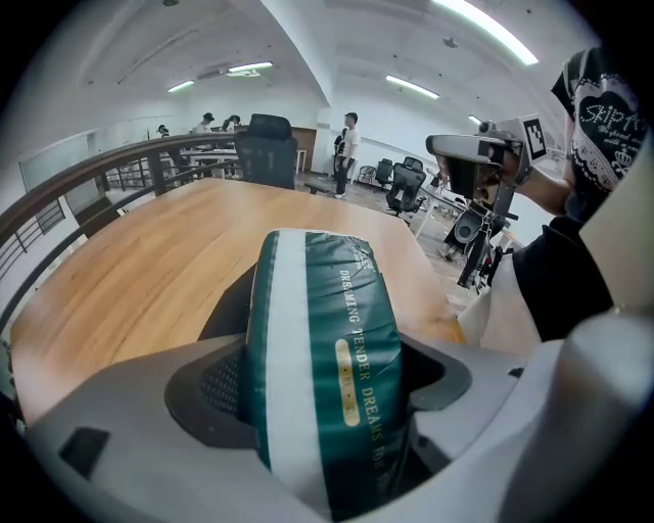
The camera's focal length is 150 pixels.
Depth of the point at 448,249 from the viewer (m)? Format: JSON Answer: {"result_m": 2.139}
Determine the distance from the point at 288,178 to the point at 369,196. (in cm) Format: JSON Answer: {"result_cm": 320.1}
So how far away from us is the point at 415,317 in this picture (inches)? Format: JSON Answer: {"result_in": 9.4}
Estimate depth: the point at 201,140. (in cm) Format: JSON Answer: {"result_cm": 64.6}
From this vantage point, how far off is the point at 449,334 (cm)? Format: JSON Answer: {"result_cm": 21.6}
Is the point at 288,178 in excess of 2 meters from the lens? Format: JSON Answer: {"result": false}
